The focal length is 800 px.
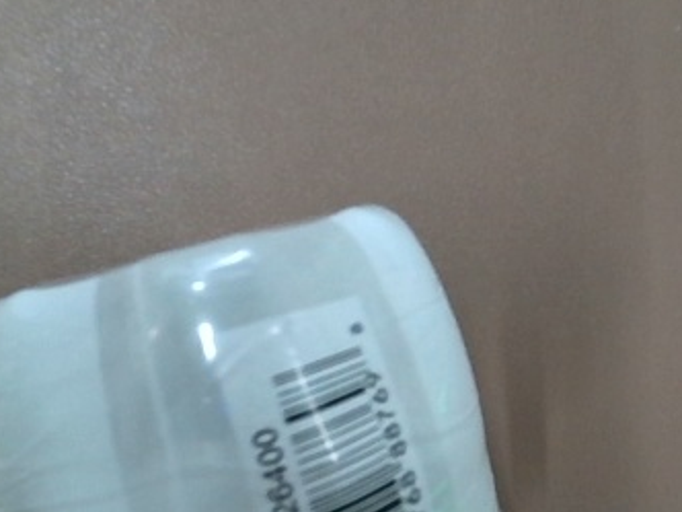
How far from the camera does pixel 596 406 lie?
6.70 inches

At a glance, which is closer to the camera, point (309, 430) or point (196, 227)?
point (309, 430)

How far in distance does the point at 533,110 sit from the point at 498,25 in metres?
0.019

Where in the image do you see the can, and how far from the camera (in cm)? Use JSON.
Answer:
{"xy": [245, 508], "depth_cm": 11.2}

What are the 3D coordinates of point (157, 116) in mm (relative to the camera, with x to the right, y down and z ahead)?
(-36, -27, 158)

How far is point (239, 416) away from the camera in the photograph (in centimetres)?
11.3

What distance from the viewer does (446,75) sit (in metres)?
0.166

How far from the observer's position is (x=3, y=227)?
0.155 meters

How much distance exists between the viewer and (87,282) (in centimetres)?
11.9

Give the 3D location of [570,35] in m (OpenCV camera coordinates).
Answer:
(0.049, -0.047, 0.169)

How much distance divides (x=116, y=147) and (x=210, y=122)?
0.019m

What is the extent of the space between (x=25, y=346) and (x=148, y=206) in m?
0.049

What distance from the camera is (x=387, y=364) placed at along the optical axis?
12.3 centimetres

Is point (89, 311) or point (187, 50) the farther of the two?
point (187, 50)

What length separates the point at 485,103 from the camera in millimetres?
167

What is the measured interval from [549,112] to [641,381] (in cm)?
6.2

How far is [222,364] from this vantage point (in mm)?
113

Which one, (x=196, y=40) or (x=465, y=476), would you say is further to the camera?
(x=196, y=40)
